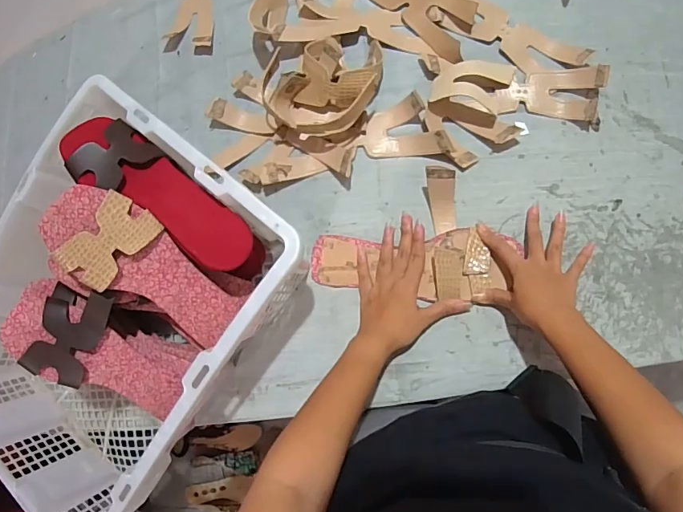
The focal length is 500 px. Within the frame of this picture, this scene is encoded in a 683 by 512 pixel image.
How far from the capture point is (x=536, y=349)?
53.3cm

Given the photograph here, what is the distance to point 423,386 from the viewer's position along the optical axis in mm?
546

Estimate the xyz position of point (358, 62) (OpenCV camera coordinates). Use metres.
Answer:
(0.017, -0.249, 0.603)

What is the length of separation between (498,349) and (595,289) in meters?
0.138

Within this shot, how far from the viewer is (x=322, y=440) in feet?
1.259

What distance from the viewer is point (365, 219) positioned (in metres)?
0.582

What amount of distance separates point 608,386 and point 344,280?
0.321 meters

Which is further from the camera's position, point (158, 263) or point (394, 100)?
point (394, 100)

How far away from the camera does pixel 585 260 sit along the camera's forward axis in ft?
1.656

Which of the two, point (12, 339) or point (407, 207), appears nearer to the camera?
point (12, 339)

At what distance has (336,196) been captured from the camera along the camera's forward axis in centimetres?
59.4

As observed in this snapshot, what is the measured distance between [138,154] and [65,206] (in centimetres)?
10.3

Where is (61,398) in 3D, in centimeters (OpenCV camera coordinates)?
(-43.1, 19.8, 64.4)

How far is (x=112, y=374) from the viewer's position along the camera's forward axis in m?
0.489

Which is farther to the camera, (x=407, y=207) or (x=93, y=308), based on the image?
(x=407, y=207)

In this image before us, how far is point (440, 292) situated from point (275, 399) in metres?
0.239

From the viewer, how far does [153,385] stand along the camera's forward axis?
51.6 cm

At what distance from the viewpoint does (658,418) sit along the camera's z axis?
0.302m

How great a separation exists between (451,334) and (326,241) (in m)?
0.181

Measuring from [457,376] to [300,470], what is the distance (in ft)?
0.820

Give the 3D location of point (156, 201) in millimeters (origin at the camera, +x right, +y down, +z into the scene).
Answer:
(-186, -58, 473)
